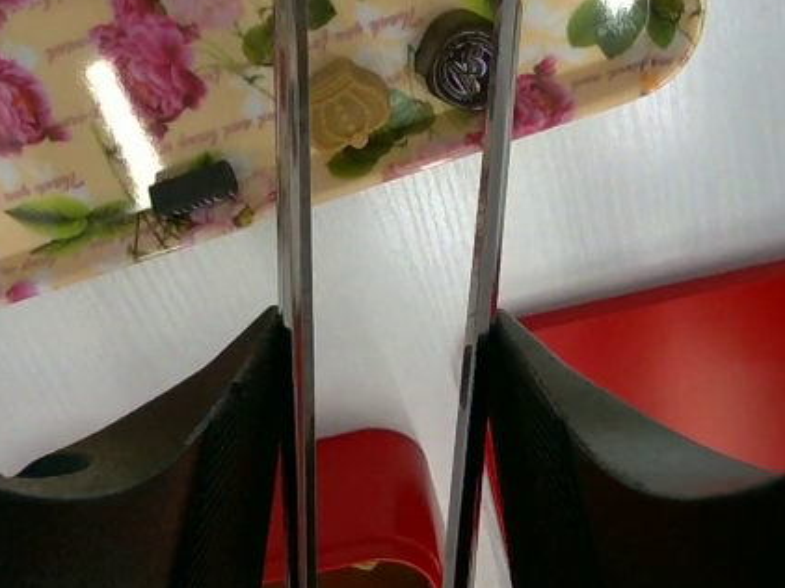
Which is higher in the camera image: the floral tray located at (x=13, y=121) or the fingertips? The floral tray located at (x=13, y=121).
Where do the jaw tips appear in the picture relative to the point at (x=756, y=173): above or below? Below.
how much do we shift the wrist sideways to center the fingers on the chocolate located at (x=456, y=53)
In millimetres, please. Right: 20 millimetres.
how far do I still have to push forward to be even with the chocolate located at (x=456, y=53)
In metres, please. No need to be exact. 0.09 metres.
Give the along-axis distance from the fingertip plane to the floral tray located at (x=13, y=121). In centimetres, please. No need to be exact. 9 centimetres.
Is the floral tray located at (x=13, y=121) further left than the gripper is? Yep.
